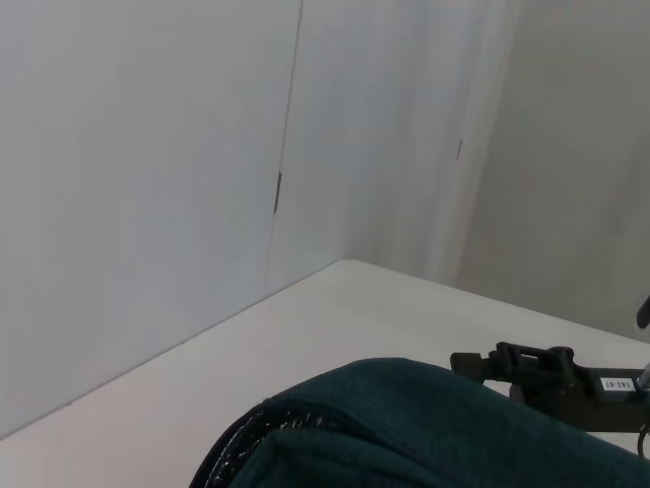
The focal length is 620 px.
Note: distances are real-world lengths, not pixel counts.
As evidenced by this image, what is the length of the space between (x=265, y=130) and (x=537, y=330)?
0.412m

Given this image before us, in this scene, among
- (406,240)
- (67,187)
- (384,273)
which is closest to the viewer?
(67,187)

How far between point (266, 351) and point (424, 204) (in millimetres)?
663

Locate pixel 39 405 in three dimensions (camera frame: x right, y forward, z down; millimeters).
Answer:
(-189, 423, 107)

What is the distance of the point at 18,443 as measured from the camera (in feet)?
1.300

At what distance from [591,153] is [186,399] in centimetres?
130.4

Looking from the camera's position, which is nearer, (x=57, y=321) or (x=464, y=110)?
(x=57, y=321)

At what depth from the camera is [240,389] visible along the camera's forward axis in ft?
1.643

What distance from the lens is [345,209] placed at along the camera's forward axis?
824mm

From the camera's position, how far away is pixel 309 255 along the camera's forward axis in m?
0.758

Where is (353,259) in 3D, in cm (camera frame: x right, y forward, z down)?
(5.2, 90.8, 1.9)

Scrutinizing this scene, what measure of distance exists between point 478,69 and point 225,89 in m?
0.866

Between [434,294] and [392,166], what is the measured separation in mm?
229

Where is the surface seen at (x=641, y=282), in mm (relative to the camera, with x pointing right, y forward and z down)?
(772, 1495, 84)

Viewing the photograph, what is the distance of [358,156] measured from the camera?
0.805 metres

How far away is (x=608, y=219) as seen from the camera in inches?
58.95

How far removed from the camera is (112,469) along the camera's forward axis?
0.388 meters

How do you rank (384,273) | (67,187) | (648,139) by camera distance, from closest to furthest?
(67,187) → (384,273) → (648,139)

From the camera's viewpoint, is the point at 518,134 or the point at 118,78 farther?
the point at 518,134

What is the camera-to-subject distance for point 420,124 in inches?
39.63

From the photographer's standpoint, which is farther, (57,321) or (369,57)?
(369,57)

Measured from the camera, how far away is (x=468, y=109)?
4.154 feet

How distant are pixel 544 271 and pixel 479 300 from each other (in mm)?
849
